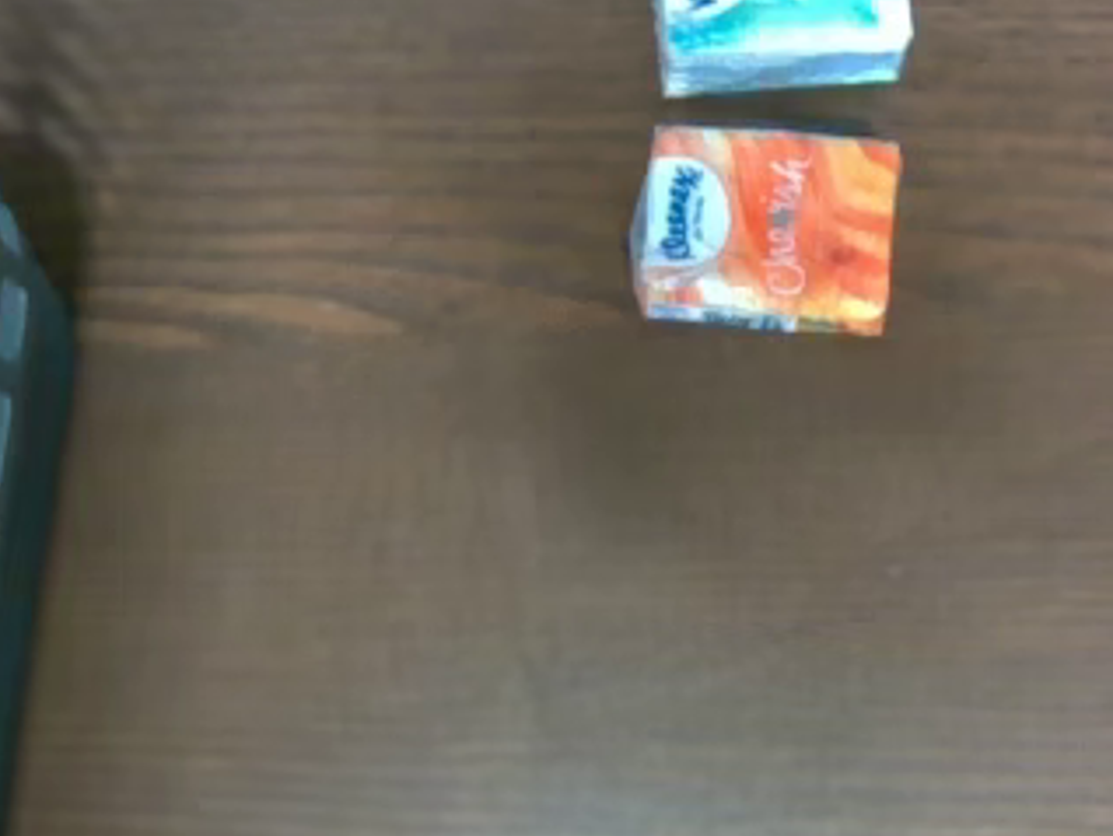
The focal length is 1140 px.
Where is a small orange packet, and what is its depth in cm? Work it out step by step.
Pixel: (768, 201)
Edges: (636, 220), (891, 239)
Apparent size = √((891 − 636)² + (239 − 220)²) = 256 px
Real size ≈ 7.3 cm
Depth = focal length × real size ÷ apparent size = 1140 × 7.3 ÷ 256 = 32.5 cm
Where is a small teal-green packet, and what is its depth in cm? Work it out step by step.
Pixel: (775, 19)
Edges: (659, 24), (911, 24)
Apparent size = 911 − 659 = 252 px
Real size ≈ 7.4 cm
Depth = focal length × real size ÷ apparent size = 1140 × 7.4 ÷ 252 = 33.5 cm
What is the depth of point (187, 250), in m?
0.364
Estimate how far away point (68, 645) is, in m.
0.351
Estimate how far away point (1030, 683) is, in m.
0.335
